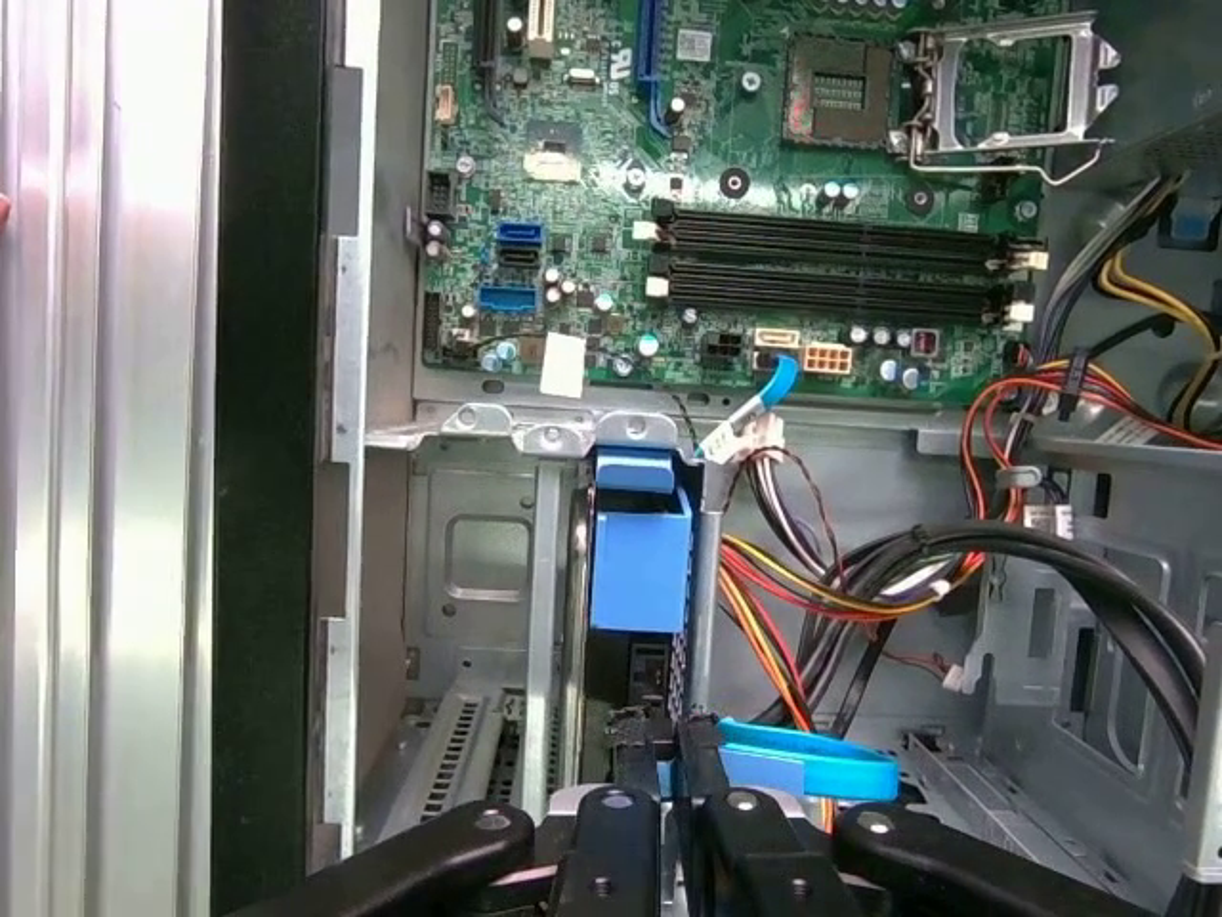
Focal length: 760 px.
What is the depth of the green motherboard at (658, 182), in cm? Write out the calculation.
True size ≈ 24.6 cm
Edges: (427, 170), (1039, 204)
Size in pixels = sqrt((1039 - 427)^2 + (204 - 170)^2) = 613 px
Distance = focal length * true size / size in pixels = 760 * 24.6 / 613 = 30.5 cm
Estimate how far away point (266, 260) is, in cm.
14.4
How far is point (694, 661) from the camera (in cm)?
18.0
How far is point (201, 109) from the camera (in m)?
0.311
